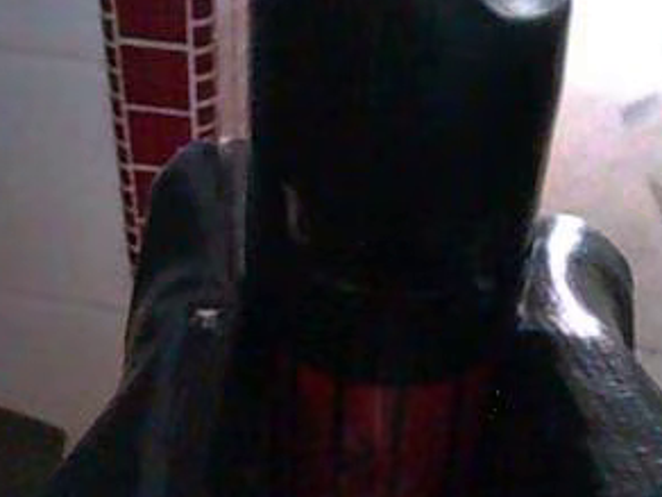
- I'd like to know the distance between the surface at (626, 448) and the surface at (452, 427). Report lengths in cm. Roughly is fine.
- ~2cm
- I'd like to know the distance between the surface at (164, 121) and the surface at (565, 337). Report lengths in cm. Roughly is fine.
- ~57cm
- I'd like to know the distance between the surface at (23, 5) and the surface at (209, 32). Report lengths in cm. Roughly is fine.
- ~12cm
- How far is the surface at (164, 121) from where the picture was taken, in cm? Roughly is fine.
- The surface at (164, 121) sits about 62cm away.
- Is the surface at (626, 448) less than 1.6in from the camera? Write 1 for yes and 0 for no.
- 0
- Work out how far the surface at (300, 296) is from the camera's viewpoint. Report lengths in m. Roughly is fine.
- Its depth is about 0.07m.
